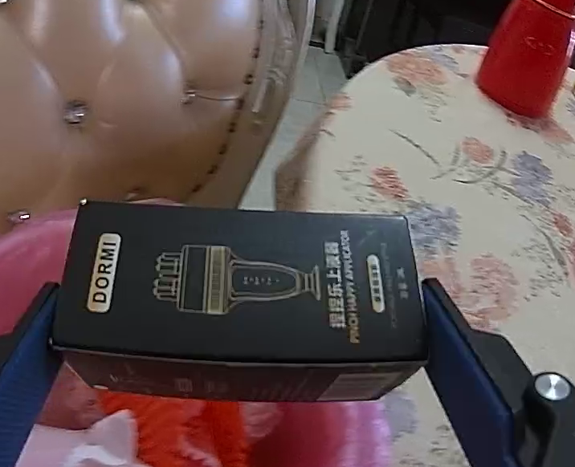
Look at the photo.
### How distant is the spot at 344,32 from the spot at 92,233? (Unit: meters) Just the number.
2.649

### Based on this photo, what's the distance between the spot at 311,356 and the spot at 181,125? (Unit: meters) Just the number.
0.423

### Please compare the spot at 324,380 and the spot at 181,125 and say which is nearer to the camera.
spot at 324,380

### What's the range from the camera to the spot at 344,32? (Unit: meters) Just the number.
2.508

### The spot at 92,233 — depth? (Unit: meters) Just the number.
0.115

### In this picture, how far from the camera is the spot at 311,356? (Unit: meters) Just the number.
0.106

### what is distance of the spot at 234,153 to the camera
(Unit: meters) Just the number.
0.583

